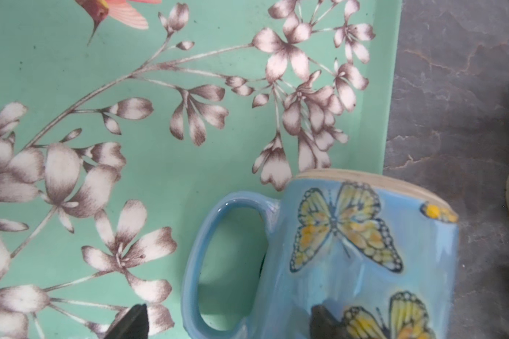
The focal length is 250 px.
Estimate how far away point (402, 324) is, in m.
0.091
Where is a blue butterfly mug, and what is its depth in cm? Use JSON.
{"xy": [361, 233], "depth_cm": 9.9}
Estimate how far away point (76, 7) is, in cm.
14.6
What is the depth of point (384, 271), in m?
0.094
